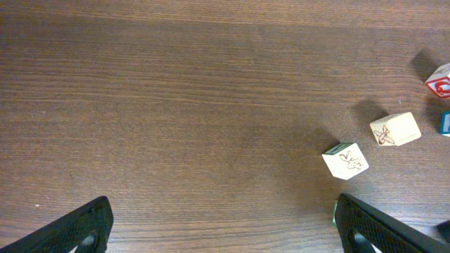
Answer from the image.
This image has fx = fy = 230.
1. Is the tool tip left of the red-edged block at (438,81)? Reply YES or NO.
YES
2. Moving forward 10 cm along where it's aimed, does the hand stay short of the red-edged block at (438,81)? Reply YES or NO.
YES
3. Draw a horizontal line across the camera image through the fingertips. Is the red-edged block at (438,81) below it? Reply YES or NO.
NO
